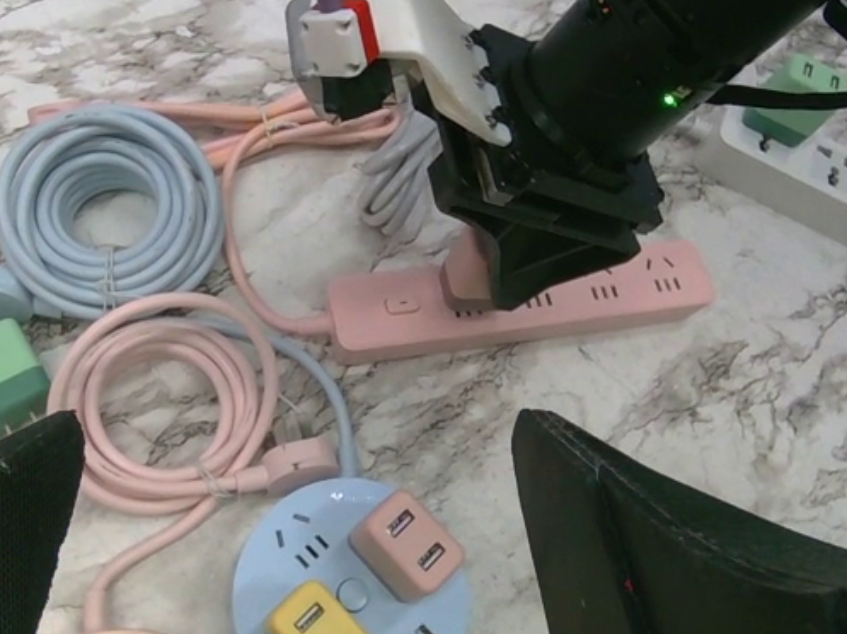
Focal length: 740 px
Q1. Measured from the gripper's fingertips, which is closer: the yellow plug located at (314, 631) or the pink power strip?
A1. yellow plug

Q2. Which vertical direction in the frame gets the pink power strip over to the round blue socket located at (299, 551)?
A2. down

